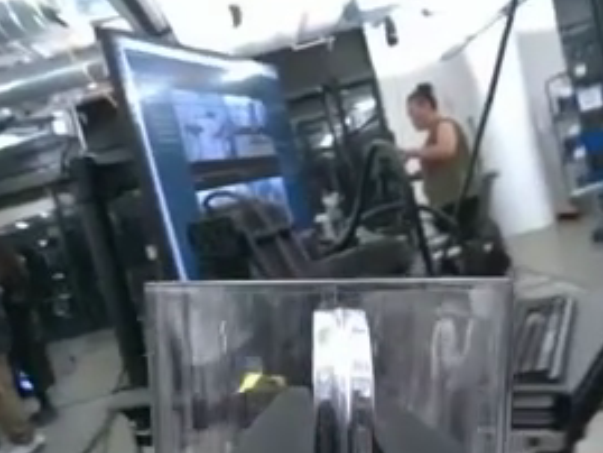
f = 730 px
Prompt: Can you see whether the surface at (19, 341) or the glassy wall at pixel (216, 375) is farther from the camera?
Response: the surface at (19, 341)

Prompt: Can you see whether the surface at (323, 57) or the surface at (104, 276) is farther from the camera?
Response: the surface at (323, 57)

Prompt: Can you see whether the surface at (43, 357) or the surface at (357, 339) is farther from the camera?
Response: the surface at (43, 357)

